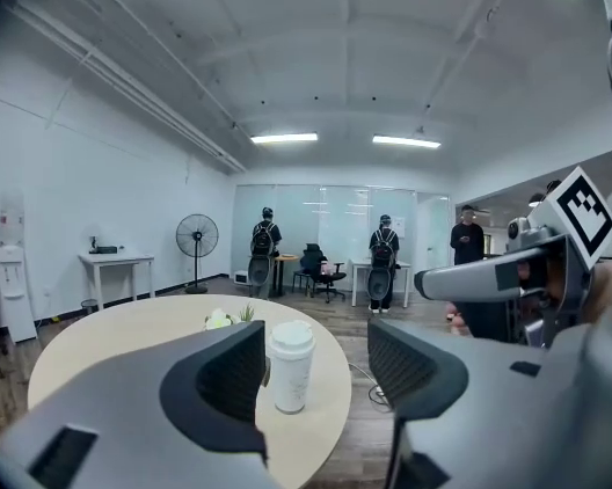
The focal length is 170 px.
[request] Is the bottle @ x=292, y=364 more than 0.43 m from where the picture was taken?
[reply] No.
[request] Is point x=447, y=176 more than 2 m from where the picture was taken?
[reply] Yes.
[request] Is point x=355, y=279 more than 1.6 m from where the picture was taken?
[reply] Yes.
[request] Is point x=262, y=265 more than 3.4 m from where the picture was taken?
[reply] No.
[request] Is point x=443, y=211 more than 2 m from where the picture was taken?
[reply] Yes.
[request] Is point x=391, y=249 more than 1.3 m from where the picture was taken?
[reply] Yes.
